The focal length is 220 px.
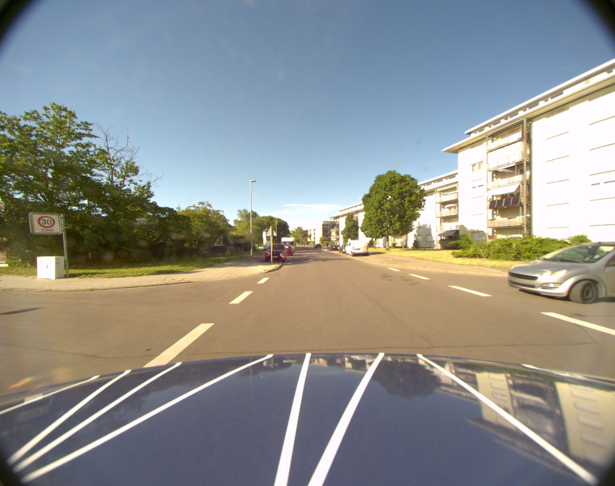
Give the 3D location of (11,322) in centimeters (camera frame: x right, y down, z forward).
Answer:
(-676, 174, 490)

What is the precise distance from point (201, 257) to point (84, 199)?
39.6 feet

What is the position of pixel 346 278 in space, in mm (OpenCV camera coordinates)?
(1597, 1427, 9198)

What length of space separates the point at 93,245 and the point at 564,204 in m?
46.5

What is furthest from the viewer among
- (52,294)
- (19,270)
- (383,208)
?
(383,208)

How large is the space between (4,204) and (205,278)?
39.0ft

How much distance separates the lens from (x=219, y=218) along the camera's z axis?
24582 mm

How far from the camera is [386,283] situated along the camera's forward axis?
811 centimetres

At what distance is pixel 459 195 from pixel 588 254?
3853 centimetres

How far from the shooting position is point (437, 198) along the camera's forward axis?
41.5 meters

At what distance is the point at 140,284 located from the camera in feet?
29.5

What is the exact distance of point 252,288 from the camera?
8.31 meters

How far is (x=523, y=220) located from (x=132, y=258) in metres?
43.6

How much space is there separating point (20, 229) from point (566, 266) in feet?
77.9

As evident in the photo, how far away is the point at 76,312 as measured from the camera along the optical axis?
18.4ft

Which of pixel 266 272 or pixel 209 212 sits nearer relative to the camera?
pixel 266 272

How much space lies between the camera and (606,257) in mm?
5204

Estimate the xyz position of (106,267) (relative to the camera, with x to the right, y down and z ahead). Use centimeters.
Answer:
(-1342, 148, 1430)

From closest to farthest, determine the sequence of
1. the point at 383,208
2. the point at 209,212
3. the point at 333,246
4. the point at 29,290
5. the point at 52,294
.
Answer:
the point at 52,294 < the point at 29,290 < the point at 209,212 < the point at 383,208 < the point at 333,246

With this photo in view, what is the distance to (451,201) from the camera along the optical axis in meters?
40.8

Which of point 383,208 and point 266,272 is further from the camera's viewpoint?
point 383,208

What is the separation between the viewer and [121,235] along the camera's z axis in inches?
639

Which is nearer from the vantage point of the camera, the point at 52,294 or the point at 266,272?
the point at 52,294
